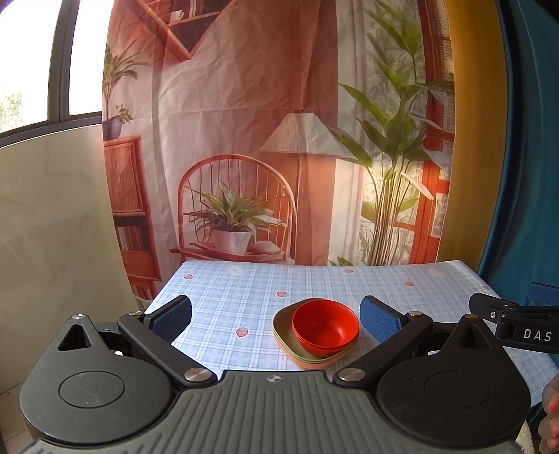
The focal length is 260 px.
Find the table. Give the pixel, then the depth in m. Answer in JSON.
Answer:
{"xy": [245, 290], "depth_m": 0.630}

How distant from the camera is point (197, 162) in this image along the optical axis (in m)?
0.763

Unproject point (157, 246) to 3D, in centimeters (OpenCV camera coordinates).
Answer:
(-43.6, 4.0, 91.1)

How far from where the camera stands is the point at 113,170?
2.671 feet

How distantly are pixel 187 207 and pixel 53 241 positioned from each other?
609 millimetres

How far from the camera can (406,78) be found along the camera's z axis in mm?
578

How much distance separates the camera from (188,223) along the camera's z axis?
0.858 metres

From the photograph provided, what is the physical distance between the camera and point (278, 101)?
2.164ft

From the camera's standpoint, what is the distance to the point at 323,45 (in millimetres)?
579

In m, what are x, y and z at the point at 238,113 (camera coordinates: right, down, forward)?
(-0.103, -0.349, 0.687)

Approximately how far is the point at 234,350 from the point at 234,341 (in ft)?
0.081

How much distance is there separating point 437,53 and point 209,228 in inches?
36.94

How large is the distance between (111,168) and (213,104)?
1.519ft

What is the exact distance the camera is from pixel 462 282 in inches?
23.82

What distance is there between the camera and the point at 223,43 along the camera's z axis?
60.2 centimetres

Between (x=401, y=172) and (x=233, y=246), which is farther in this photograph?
(x=233, y=246)

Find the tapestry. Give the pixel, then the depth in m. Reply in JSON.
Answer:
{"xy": [266, 140], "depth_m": 0.709}

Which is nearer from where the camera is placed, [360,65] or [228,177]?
[360,65]
